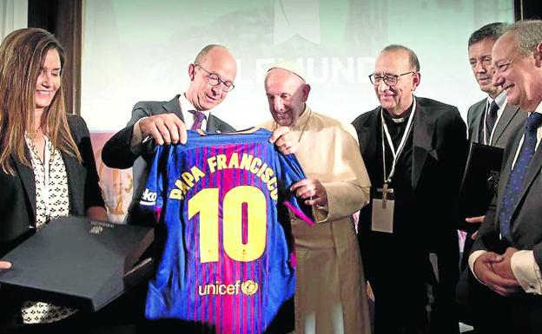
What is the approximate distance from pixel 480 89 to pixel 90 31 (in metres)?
2.09

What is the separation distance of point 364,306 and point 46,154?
1.56 metres

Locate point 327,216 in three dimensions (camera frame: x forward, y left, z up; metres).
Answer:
(2.11, -0.25, -0.22)

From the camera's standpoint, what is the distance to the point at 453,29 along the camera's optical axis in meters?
2.58

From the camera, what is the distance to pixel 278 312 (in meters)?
1.85

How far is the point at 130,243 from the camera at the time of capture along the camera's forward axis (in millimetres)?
1739

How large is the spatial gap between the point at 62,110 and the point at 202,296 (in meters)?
0.94

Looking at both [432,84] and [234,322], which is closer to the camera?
[234,322]

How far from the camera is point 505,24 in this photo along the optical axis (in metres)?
2.44

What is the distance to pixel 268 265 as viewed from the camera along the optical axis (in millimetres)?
1870

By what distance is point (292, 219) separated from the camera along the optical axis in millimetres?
2293

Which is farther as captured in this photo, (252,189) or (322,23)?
(322,23)

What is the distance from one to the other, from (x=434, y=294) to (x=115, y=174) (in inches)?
67.1

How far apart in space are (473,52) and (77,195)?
6.60 ft

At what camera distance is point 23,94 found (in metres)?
1.83

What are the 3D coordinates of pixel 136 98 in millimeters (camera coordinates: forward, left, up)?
(2574, 711, 364)

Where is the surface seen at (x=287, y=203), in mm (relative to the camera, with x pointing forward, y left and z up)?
(1904, -63, -143)

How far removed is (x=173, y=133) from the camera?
1.84 metres

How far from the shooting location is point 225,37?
102 inches

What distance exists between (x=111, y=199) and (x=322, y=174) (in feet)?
3.58

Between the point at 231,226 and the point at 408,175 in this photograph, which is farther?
the point at 408,175
